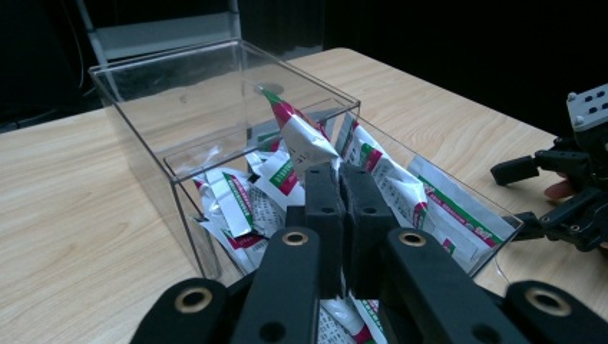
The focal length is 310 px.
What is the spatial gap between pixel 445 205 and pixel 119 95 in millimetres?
298

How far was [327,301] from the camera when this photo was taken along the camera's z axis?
0.505ft

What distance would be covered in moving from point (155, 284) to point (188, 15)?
5.784 feet

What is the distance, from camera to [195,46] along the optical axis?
0.320 m

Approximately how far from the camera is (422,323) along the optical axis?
0.178 feet

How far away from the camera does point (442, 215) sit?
192 mm

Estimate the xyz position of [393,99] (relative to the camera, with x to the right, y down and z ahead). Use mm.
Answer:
(142, -116, 494)

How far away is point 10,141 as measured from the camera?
36.8 centimetres

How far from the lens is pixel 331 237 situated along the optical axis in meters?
0.080

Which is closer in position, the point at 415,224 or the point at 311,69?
the point at 415,224

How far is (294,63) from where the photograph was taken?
0.587 m

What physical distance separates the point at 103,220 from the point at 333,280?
0.283m

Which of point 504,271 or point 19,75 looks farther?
point 19,75

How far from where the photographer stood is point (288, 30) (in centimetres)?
206.8

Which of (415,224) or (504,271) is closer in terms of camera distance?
(415,224)

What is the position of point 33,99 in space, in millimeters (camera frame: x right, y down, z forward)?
(-1160, -312, 1325)

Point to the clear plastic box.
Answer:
(217, 108)

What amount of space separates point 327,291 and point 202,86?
32.0 cm
